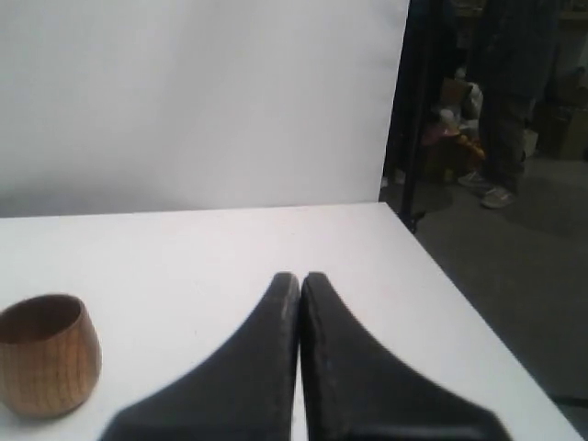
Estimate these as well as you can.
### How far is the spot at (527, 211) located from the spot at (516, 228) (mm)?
259 mm

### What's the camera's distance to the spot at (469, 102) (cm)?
331.4 cm

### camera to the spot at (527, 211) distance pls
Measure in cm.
245.6 cm

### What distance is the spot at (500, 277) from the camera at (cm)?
184.4 cm

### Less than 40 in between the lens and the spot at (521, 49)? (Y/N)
N

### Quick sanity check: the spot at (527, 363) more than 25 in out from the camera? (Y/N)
Y

